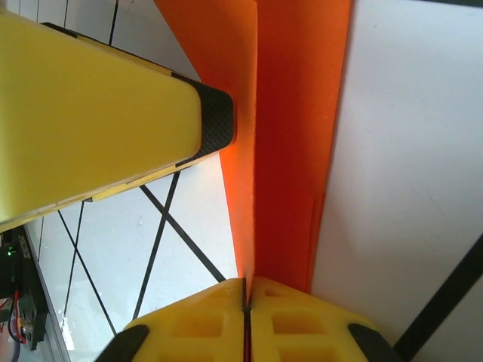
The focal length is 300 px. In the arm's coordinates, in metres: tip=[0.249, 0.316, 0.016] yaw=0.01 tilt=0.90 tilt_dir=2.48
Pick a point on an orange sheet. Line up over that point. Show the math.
Orange sheet: at (296, 39)
Where the gripper would land: (262, 289)
Offset right in the picture ≈ 0.022 m
Offset up in the picture ≈ 0.072 m
Picture right, in the arm's axes = (cos(yaw), sin(yaw)) = (cos(0.01), sin(0.01)) = (1.000, 0.010)
Picture up, in the arm's axes = (-sin(yaw), cos(yaw)) = (-0.010, 1.000)
Move = offset right * picture right + offset up * picture up = 0.022 * (1.000, 0.010) + 0.072 * (-0.010, 1.000) = (0.021, 0.072) m
Target = tip + move = (0.249, 0.316) + (0.021, 0.072) = (0.270, 0.388) m
Length of the move = sqrt(0.021^2 + 0.072^2) = 0.075 m
Lined up before the move (within 0.02 m)? 0.075 >= 0.02, so no
